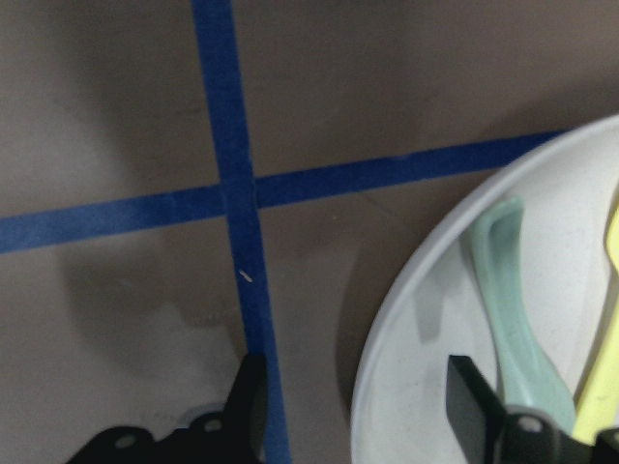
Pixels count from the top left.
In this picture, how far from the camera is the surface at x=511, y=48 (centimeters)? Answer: From the lens, the surface at x=511, y=48 is about 15.6 cm away.
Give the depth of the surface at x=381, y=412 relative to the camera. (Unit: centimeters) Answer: In this image, the depth of the surface at x=381, y=412 is roughly 18.4 cm.
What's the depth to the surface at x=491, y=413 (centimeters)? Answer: The surface at x=491, y=413 sits 11.5 cm from the camera.
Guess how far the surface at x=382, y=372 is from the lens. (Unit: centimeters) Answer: In camera coordinates, the surface at x=382, y=372 has a depth of 17.9 cm.
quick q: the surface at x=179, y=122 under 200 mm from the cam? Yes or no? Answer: Yes
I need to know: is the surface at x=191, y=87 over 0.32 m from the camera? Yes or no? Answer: No
